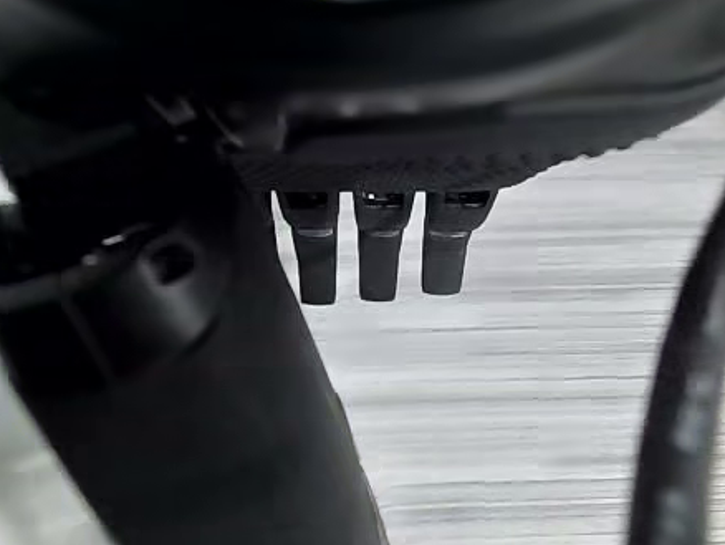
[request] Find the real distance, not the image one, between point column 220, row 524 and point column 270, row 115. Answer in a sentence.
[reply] distance from point column 220, row 524 to point column 270, row 115 is roughly 0.059 m
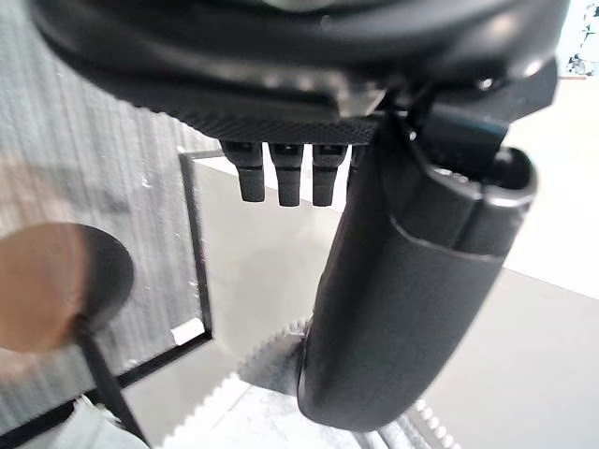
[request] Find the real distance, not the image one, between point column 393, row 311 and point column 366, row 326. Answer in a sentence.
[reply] distance from point column 393, row 311 to point column 366, row 326 is roughly 0.008 m
